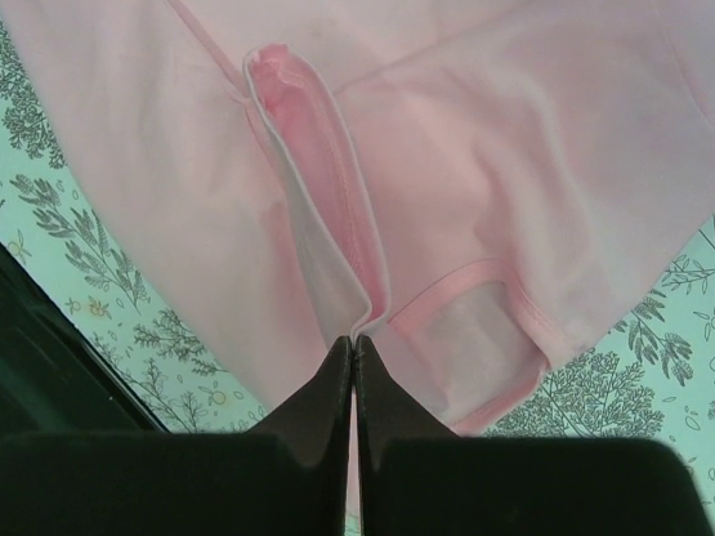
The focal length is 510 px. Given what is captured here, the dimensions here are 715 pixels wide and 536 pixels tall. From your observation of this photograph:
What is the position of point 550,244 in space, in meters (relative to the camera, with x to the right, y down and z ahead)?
(0.105, -0.013, 0.276)

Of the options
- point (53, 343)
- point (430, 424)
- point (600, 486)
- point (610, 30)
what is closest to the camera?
point (600, 486)

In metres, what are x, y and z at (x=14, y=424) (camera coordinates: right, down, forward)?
(-0.241, 0.110, 0.349)

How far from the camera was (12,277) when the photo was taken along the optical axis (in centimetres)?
32.4

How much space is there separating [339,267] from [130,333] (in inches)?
8.26

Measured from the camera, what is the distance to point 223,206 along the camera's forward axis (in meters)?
0.281

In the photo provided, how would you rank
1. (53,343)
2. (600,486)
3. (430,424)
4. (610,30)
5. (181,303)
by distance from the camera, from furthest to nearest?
(53,343), (181,303), (610,30), (430,424), (600,486)

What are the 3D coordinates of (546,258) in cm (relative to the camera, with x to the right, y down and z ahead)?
(10.3, -0.5, 27.6)

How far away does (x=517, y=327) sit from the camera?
0.954ft

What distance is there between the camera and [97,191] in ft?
0.978

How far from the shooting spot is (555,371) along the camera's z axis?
0.963 feet

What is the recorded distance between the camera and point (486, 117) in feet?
0.881

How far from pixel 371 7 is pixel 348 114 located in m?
0.054

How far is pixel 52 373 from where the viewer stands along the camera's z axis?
33.6cm

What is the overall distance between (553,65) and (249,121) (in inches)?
6.24

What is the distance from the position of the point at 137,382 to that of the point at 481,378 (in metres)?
0.221

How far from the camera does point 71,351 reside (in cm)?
33.0

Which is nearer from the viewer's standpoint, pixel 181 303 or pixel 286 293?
pixel 286 293

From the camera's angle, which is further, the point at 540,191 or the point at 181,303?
the point at 181,303

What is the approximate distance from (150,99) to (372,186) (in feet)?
0.441

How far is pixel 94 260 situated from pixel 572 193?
284mm

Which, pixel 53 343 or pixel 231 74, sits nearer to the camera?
pixel 231 74

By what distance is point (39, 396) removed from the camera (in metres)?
0.341
